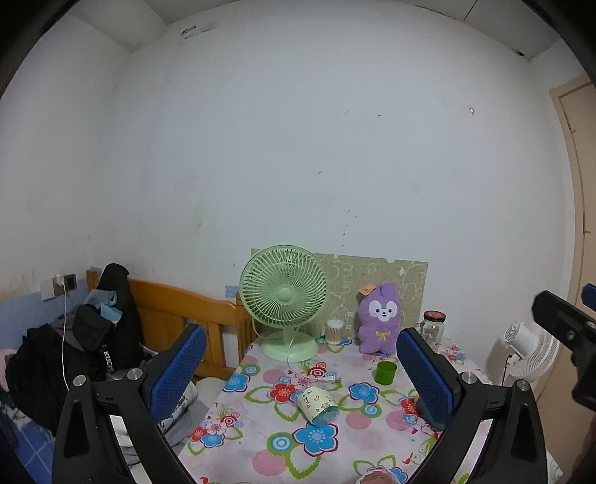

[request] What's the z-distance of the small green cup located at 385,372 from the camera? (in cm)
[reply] About 47.9 centimeters.
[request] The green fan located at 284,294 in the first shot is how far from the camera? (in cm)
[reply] About 52.0 centimeters.
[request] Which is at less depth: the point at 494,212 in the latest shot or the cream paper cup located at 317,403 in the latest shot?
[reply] The cream paper cup located at 317,403 in the latest shot.
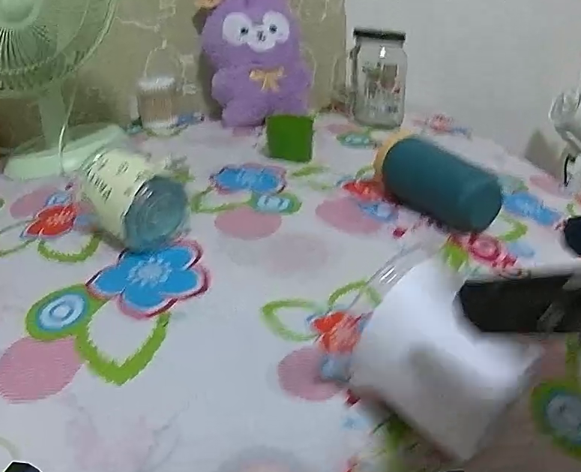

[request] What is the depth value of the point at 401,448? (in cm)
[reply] About 18.9 centimeters.
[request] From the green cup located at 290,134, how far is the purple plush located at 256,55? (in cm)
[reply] About 17.7 centimeters.
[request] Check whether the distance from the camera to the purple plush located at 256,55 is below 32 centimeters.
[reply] No.
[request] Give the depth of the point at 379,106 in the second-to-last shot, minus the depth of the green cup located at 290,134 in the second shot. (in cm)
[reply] 15.1 centimeters.
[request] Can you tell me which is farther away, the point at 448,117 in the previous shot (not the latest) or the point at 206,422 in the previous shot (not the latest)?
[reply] The point at 448,117 in the previous shot (not the latest).
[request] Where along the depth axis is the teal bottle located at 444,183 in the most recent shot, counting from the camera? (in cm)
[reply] About 36.0 centimeters.
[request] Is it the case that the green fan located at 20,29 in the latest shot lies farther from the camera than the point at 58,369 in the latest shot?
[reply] Yes.
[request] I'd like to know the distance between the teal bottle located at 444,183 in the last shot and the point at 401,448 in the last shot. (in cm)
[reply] About 23.2 centimeters.
